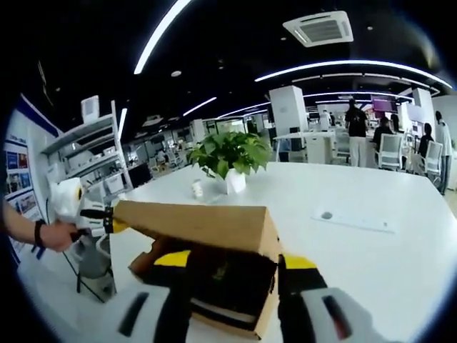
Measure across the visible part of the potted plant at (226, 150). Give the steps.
True size ≈ 23.4 cm
Edges: (212, 135), (249, 174)
Apparent size = sqrt((249 - 212)^2 + (174 - 135)^2) = 54 px
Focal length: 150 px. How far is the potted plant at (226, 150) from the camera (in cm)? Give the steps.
Distance = focal length * true size / apparent size = 150 * 23.4 / 54 = 65.0 cm
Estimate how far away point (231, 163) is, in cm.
63.3
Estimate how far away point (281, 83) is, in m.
4.273
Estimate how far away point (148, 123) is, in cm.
484.8
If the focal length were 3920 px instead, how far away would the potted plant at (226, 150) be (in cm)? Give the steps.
Distance = focal length * true size / apparent size = 3920 * 23.4 / 54 = 1698.7 cm
